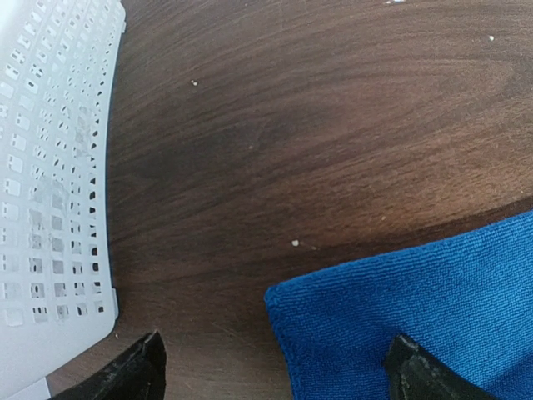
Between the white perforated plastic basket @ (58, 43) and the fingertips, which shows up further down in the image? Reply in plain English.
In the image, the fingertips appear further down.
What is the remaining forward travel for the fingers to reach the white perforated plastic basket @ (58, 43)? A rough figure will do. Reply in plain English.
In the gripper's forward direction, the gap from the tips to the white perforated plastic basket @ (58, 43) measures 3 in.
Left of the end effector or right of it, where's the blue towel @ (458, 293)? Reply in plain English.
From the hand's current position, the blue towel @ (458, 293) is to the right.
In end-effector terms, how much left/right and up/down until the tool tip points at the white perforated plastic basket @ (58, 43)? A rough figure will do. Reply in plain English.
To line the gripper up with the white perforated plastic basket @ (58, 43), it should move 5 in left and 5 in up.
